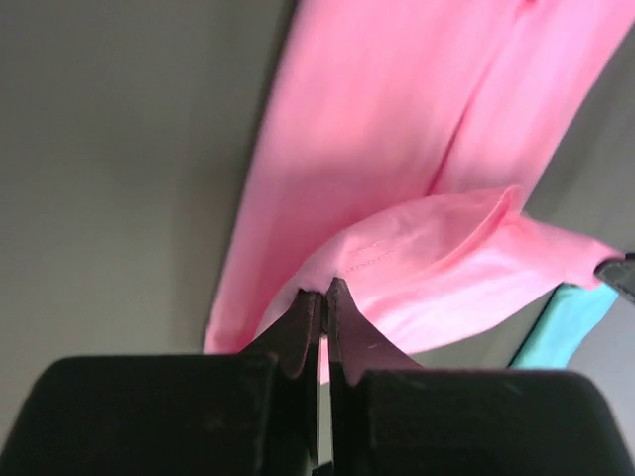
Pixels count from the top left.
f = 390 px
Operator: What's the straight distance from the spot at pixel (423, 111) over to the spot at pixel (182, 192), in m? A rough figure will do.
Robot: about 0.12 meters
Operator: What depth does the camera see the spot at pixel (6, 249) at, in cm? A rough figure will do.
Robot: about 13 centimeters
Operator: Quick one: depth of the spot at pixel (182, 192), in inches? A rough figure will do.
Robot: about 6 inches
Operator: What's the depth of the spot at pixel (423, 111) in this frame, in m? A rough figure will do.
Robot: about 0.19 meters
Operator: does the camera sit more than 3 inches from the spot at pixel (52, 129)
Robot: yes
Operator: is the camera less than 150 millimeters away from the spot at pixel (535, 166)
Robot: no
